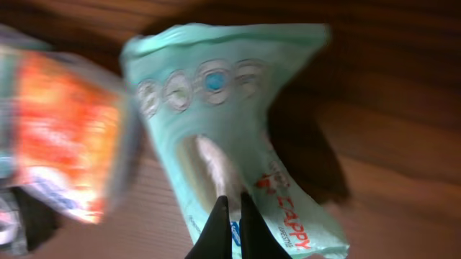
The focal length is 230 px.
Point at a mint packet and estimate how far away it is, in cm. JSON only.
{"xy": [207, 72], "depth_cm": 9.8}
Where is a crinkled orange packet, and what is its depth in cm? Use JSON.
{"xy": [70, 111], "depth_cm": 10.0}
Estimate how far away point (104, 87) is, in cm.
9.8
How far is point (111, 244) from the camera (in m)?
0.164
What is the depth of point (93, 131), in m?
0.100
